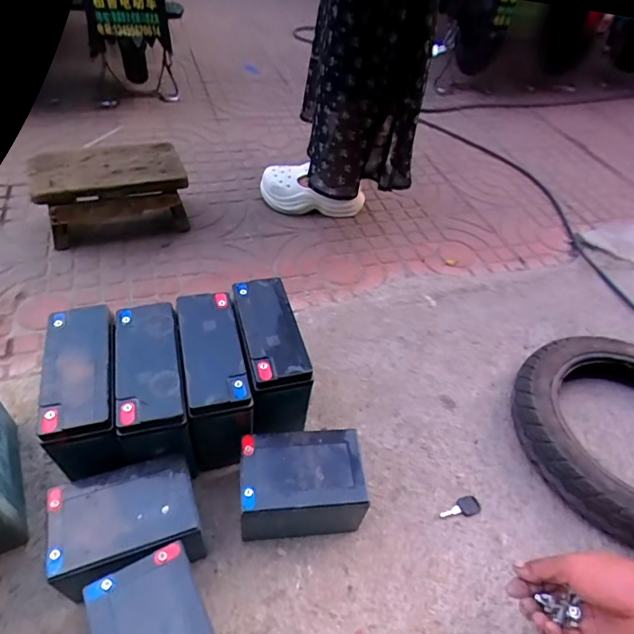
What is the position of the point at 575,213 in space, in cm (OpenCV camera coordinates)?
(80.1, -31.9, 141.1)

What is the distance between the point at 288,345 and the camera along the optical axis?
57.2cm

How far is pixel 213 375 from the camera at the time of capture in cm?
54.1

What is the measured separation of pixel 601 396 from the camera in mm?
813

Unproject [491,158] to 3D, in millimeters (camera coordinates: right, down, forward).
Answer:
(594, -539, 1552)

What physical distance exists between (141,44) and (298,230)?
0.708 metres

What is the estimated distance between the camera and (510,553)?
603 mm

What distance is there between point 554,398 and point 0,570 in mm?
789

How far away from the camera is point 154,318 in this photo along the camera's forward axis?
0.590m

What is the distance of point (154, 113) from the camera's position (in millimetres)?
1364

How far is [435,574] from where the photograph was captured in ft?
1.891

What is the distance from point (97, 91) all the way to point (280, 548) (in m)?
1.514

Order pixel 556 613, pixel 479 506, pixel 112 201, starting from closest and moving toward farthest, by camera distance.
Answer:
pixel 556 613, pixel 479 506, pixel 112 201

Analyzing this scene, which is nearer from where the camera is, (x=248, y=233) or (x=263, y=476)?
(x=263, y=476)

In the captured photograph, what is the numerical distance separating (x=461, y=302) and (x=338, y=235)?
33.8 cm

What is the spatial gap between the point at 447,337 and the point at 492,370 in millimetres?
101

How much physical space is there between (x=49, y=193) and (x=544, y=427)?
37.76 inches

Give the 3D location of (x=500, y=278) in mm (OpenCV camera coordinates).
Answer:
(423, -88, 1054)

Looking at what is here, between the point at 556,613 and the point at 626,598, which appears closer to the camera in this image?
the point at 626,598

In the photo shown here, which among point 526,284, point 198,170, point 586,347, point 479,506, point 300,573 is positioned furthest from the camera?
point 198,170

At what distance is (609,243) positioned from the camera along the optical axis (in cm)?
125.8

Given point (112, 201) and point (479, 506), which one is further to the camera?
point (112, 201)

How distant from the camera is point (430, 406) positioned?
2.461 feet
